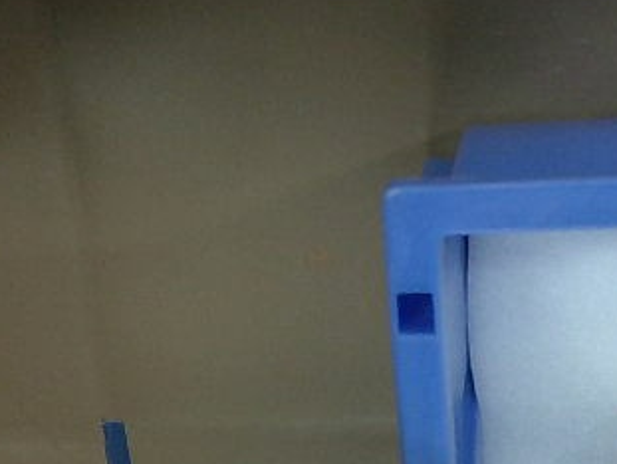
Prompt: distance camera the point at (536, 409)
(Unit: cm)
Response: Roughly 32.4 cm.

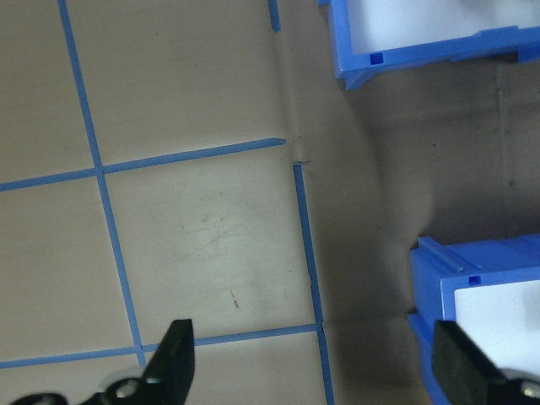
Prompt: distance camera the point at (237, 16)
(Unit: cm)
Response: Roughly 44.5 cm.

